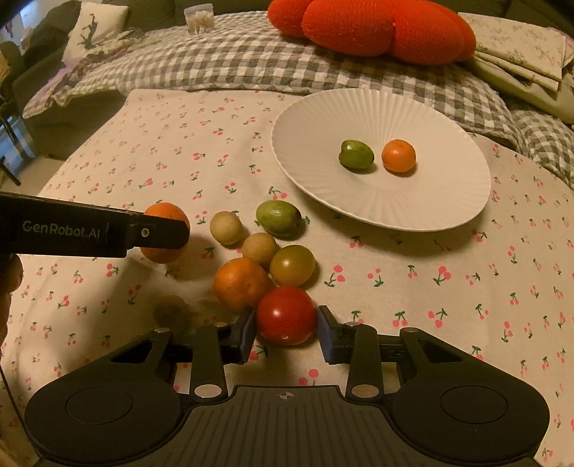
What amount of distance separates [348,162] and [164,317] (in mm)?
207

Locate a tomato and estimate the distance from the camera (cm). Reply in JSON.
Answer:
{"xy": [286, 315], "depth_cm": 13.2}

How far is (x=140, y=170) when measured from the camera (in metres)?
0.28

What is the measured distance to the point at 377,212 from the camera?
18.9 cm

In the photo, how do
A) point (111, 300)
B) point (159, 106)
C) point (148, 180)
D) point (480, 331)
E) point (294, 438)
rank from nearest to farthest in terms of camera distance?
point (294, 438) → point (480, 331) → point (111, 300) → point (148, 180) → point (159, 106)

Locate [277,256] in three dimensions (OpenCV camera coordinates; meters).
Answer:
(-0.007, 0.005, 0.184)

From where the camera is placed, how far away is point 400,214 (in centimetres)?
18.8

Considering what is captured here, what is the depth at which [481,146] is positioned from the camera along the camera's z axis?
256 millimetres

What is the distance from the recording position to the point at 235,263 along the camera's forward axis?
0.17 meters

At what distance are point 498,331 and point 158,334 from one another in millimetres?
227

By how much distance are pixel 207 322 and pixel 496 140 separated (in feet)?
1.30

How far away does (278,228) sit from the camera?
0.20 meters

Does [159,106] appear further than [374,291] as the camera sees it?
Yes

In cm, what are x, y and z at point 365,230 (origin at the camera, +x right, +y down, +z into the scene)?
(6.3, -1.5, 21.0)

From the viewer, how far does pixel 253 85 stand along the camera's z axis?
34.6cm

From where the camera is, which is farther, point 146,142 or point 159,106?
point 159,106

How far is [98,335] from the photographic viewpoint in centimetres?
17.4
